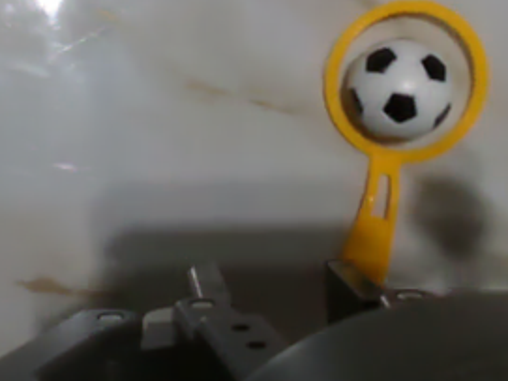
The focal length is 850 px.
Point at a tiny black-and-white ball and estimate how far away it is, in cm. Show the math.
Position in the image: (400, 77)
Endpoints: (347, 90), (450, 90)
Size in the image = 450 − 347 = 103 px
True size ≈ 3.3 cm
Depth = focal length × true size ÷ size in the image = 850 × 3.3 ÷ 103 = 27.2 cm
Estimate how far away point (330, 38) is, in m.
0.317
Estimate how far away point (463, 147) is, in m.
0.320
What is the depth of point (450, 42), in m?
0.320
